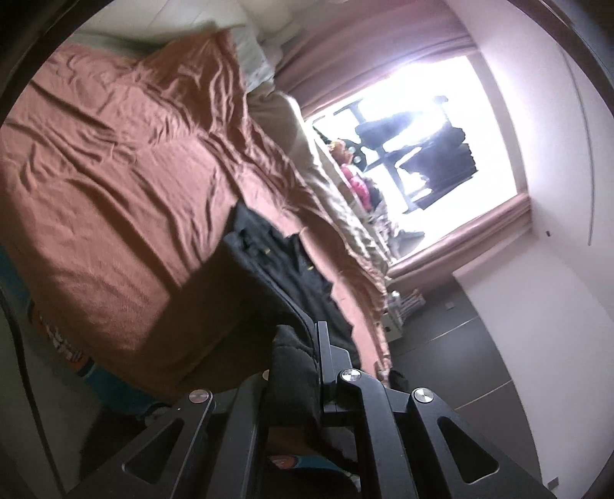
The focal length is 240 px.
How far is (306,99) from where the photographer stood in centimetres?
137.7

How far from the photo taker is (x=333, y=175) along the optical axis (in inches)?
69.65

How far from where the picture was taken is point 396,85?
5.952 feet

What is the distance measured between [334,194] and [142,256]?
1.204m

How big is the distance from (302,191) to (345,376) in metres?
0.999

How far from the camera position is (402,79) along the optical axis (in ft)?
5.778

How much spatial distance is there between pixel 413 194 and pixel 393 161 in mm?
435

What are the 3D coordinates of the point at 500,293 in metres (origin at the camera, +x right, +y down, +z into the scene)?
(1.729, 0.255, 1.608)

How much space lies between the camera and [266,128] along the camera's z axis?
3.245 ft

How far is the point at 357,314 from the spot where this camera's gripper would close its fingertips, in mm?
937

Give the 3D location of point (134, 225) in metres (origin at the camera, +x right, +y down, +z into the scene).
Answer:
(-0.244, -0.056, 0.262)

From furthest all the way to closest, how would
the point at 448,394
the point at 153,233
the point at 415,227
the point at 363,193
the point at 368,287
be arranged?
the point at 415,227
the point at 363,193
the point at 448,394
the point at 368,287
the point at 153,233

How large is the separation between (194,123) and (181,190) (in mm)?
347

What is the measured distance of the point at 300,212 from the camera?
99.0cm

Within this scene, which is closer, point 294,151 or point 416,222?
point 294,151

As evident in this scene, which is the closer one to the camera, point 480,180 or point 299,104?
point 299,104

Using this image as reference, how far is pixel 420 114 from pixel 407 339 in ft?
6.890

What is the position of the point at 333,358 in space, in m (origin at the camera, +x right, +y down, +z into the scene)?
(0.011, 0.042, 0.101)

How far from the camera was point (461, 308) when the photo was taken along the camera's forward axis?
1.806m

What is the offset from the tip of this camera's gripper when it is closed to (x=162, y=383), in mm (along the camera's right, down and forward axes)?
(-172, 104, 83)

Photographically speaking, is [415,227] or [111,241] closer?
[111,241]

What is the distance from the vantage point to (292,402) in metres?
0.071

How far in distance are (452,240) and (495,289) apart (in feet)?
2.091

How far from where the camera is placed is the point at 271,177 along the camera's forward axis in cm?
88.2

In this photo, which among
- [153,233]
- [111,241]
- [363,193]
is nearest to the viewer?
[111,241]

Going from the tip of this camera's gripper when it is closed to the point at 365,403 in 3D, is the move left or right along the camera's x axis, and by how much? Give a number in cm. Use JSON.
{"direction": "right", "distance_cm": 1.8}

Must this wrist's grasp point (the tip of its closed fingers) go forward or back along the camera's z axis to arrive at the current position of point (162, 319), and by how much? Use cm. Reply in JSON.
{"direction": "forward", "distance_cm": 12.2}
